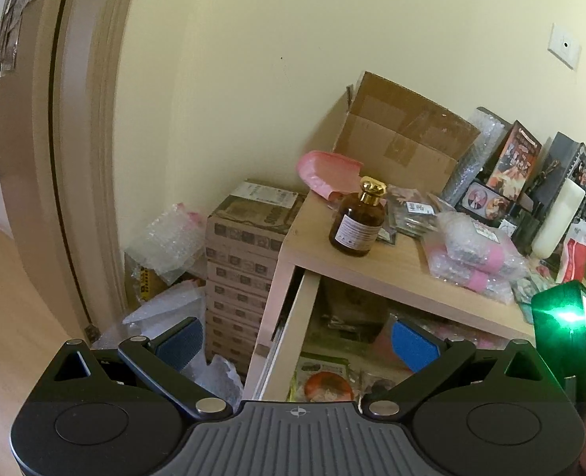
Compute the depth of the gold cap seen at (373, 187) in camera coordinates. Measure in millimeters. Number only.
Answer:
264
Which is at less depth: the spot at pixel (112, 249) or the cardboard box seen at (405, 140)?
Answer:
cardboard box seen at (405, 140)
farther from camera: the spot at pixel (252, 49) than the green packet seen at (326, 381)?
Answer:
Yes
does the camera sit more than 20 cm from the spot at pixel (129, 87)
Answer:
Yes
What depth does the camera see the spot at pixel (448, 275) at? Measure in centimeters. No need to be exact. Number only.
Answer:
29
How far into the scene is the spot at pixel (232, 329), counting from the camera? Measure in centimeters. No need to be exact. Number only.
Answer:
64
